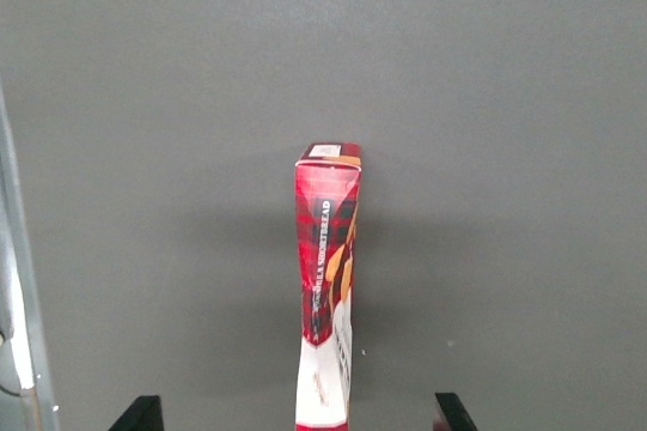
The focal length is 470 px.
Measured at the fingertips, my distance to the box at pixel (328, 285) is 14.9 centimeters.
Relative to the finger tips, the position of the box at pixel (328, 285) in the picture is higher.
